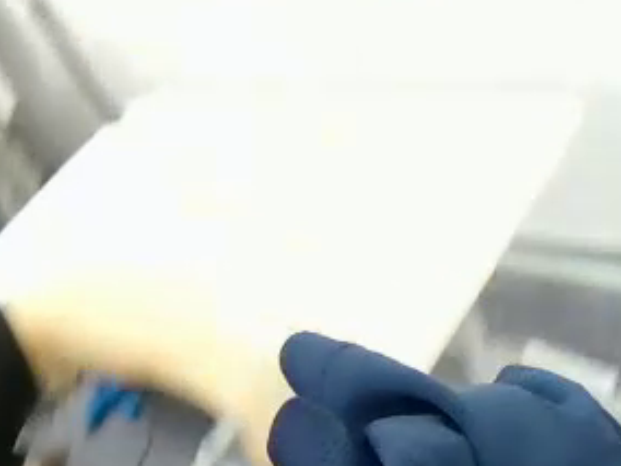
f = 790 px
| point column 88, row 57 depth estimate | 2.89 meters. |
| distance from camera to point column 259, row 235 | 1.23 meters. |
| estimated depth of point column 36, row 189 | 3.14 meters. |
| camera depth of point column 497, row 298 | 2.14 meters. |
